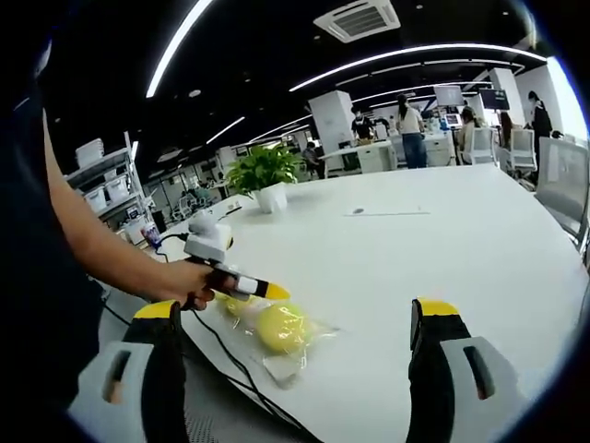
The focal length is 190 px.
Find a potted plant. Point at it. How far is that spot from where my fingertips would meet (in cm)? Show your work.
Where the fingertips would meet: at (312, 297), depth ≈ 12.8 cm
Potted plant: at (261, 174), depth ≈ 81.6 cm
Forward = object depth - fingertip depth = 81.6 - 12.8 = 68.8 cm
Right of the fingertips ≈ -16.2 cm
Down from the fingertips ≈ -24.2 cm
Straight-line distance = √(forward² + right² + down²) = √(68.8² + (-16.2)² + (-24.2)²) = 74.7 cm
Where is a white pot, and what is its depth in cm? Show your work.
Location: (271, 197)
Edge pixels: (259, 203), (285, 194)
Size in the image = √((285 - 259)² + (203 - 194)²) = 28 px
Actual size ≈ 13.4 cm
Depth = focal length × actual size / size in the image = 190 × 13.4 / 28 = 90.9 cm
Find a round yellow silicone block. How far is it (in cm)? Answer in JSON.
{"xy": [283, 325], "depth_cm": 24.4}
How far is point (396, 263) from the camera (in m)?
0.344
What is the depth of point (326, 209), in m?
0.760
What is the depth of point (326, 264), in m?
0.425
